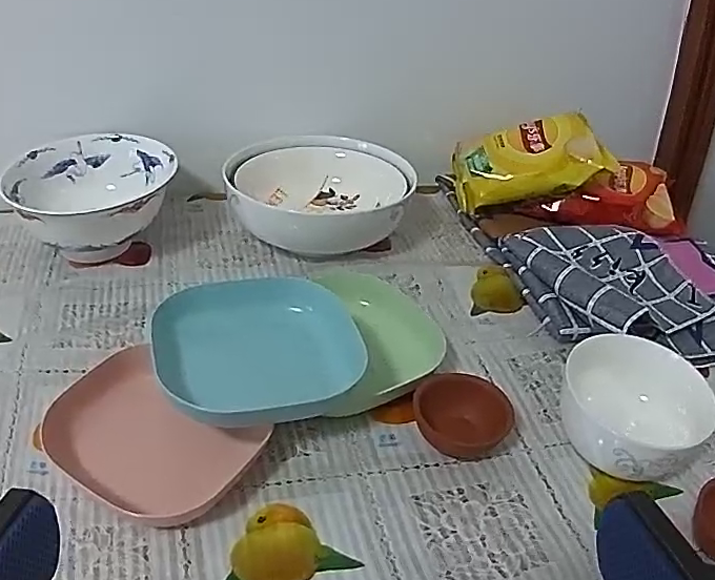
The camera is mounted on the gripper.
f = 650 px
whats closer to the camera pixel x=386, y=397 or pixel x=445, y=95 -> Pixel x=386, y=397
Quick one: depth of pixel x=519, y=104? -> About 78.3 centimeters
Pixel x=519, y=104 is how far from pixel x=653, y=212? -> About 22.2 centimeters
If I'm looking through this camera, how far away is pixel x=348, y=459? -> About 43.0 centimeters
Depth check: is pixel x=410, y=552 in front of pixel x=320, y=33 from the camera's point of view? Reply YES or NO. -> YES
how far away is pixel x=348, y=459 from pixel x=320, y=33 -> About 46.6 centimeters
